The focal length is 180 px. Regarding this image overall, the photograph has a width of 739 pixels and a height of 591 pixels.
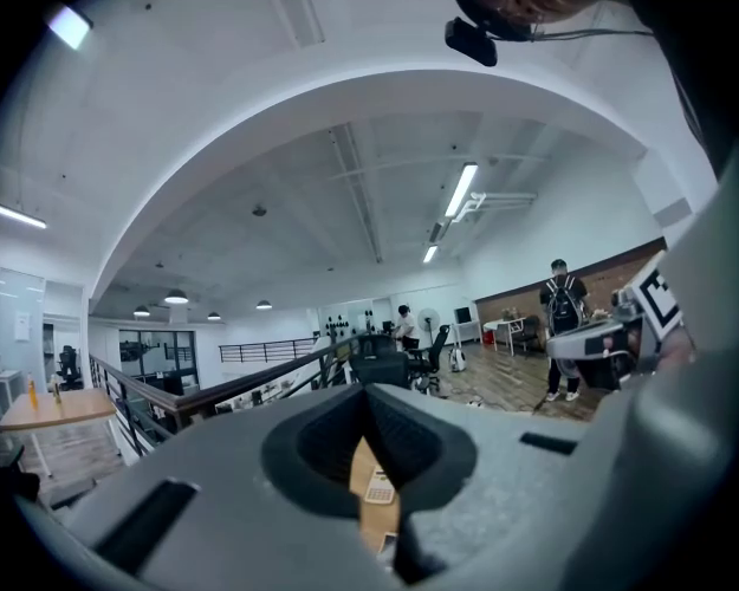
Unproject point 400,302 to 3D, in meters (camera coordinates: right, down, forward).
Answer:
(0.924, 0.196, 5.293)

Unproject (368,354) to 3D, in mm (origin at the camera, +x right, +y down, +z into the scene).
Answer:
(-8, 445, 1310)

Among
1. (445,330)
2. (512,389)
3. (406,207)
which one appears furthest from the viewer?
(406,207)

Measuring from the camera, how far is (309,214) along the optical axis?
3.25 metres

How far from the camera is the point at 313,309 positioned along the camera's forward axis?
5.26 m

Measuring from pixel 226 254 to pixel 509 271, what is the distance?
7192mm

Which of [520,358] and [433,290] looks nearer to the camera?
[520,358]

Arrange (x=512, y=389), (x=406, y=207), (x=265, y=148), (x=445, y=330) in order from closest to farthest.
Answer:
(x=265, y=148), (x=512, y=389), (x=445, y=330), (x=406, y=207)

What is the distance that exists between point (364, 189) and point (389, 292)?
3.22m

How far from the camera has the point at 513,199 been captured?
236.0cm

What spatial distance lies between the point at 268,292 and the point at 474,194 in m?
5.94

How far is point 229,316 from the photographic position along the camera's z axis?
5154 millimetres

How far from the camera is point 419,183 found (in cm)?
279.5

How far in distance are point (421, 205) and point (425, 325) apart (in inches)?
130.10

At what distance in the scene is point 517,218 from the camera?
3090 millimetres

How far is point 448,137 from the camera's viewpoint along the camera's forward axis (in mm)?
1863

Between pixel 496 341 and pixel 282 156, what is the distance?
635.1 centimetres

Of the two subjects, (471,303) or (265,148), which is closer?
(265,148)

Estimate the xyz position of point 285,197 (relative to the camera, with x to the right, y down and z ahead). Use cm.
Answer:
(-144.7, -170.0, 267.6)

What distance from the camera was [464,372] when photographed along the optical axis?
3.02m

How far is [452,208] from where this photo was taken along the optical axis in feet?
8.72

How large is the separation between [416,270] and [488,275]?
217.3 centimetres

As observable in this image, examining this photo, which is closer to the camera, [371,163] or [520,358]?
[371,163]
